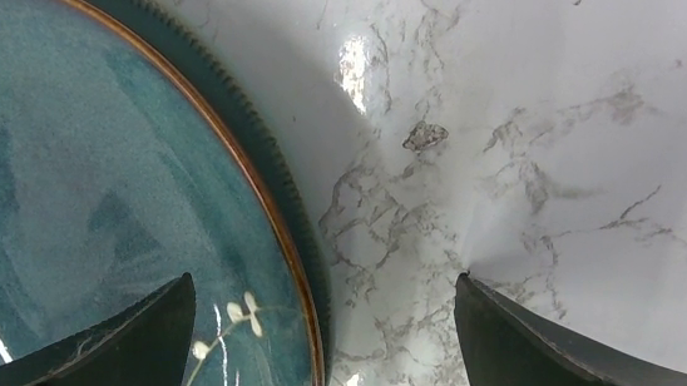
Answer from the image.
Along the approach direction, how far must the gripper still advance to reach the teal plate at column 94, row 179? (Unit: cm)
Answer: 4.4
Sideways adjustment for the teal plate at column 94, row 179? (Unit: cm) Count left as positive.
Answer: 8.1
